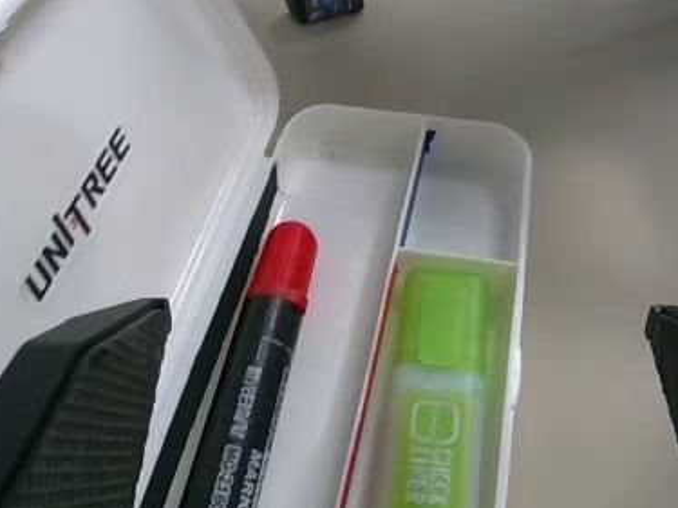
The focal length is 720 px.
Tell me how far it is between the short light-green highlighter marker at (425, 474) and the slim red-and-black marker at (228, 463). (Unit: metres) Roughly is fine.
0.05 metres
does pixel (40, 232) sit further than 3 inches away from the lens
Yes
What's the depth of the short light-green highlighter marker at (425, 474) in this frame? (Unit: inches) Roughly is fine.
7 inches
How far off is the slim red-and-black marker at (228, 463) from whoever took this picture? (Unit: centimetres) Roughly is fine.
17 centimetres
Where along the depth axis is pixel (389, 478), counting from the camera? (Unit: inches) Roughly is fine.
7 inches
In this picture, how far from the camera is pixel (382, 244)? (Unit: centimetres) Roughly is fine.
22 centimetres
